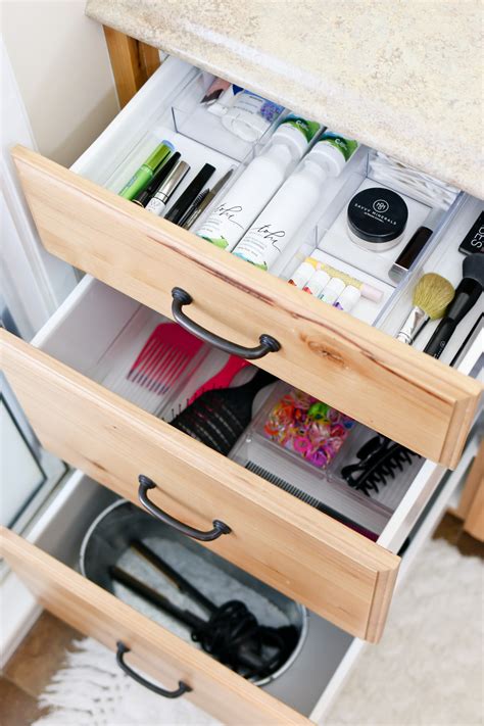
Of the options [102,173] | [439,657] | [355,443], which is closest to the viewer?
[102,173]

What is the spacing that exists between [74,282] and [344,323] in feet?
1.51

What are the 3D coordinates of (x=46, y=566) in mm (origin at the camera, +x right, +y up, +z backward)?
(-215, -223, -1046)

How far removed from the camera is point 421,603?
56.3 inches

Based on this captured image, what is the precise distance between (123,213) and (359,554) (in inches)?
13.9

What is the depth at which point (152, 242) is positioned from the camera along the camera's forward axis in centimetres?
82

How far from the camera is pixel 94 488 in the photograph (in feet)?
4.24

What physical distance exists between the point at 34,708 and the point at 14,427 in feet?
1.36

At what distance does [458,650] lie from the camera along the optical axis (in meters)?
1.40

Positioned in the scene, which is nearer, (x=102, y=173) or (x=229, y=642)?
(x=102, y=173)

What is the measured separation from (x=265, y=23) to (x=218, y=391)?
0.44 metres

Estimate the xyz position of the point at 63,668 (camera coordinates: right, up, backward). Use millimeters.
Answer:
(-258, -443, -1381)

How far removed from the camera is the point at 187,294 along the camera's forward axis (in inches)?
33.9

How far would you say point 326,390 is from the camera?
0.84 m

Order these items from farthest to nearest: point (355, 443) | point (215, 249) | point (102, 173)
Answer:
point (355, 443) → point (102, 173) → point (215, 249)

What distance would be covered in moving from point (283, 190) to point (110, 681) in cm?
80

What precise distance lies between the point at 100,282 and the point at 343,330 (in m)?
0.37

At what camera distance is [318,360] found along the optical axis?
0.81 m

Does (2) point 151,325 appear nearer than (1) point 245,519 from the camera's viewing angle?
No

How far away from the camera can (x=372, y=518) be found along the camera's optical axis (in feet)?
3.58

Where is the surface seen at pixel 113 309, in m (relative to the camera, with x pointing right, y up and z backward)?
(-0.15, 0.06, -1.12)

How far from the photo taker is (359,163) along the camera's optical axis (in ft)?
3.17

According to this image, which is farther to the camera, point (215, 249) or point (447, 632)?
point (447, 632)
